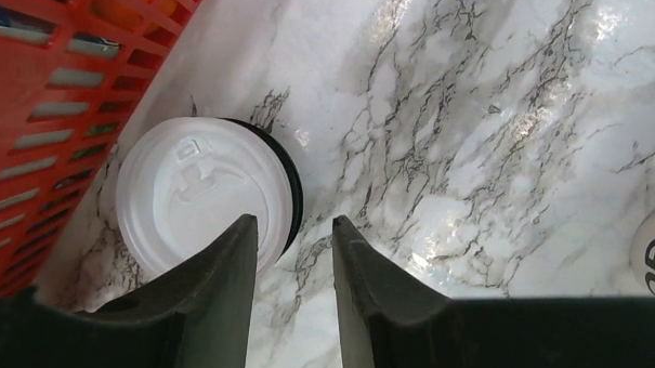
How far ahead along the tool axis is the white lid at (194, 174) from the TCP?
6.1 cm.
if the hand moves 2 cm straight ahead, does it still fall short of the red basket at (42, 122)
Yes.
I need to line up with the red basket at (42, 122). How far sideways?
9.6 cm left.
The white lid at (194, 174): left or right of the hand?
Left.
